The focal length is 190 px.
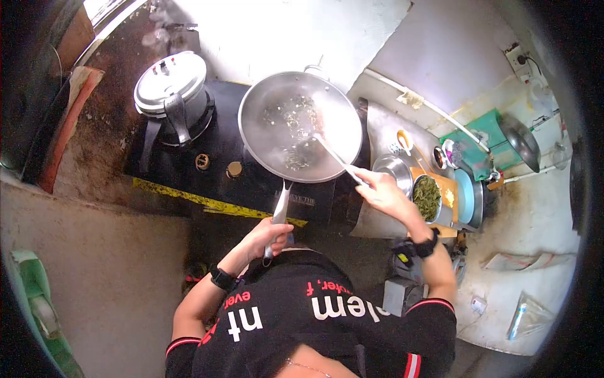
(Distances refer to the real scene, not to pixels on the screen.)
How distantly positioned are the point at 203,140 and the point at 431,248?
0.686m

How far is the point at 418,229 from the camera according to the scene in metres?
0.279

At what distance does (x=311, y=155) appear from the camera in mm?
576

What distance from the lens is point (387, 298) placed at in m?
1.261

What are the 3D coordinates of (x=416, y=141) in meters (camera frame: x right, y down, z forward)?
(0.562, -0.204, 0.703)

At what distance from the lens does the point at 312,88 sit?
0.563m

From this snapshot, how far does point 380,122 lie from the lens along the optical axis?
0.671 meters

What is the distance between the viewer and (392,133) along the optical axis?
0.676 metres

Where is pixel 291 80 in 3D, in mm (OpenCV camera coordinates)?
(5, -332, 537)

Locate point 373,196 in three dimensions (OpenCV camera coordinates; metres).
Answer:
(0.156, 0.017, 0.338)

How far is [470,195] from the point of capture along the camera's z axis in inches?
31.14

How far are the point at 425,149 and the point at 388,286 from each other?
3.794 ft

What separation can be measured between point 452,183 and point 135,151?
52.00 inches

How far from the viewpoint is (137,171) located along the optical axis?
514mm

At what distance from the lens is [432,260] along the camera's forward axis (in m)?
0.268

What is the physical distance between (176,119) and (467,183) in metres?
1.443
